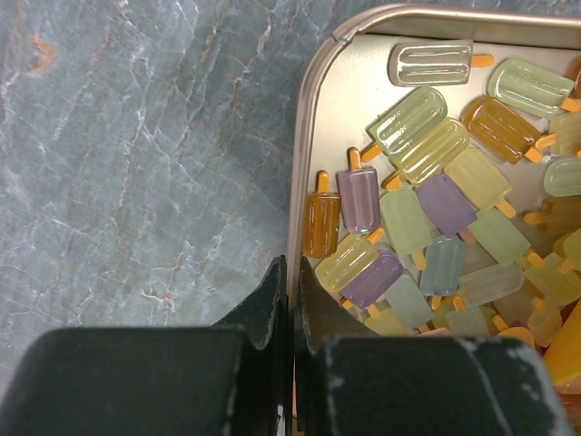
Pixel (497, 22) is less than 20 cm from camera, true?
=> yep
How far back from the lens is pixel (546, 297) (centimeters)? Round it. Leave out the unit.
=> 16
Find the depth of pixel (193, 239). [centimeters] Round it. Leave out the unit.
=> 20
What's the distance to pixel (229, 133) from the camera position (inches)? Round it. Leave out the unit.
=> 7
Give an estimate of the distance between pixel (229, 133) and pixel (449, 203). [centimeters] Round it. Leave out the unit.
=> 10
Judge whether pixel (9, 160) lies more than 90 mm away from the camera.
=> yep
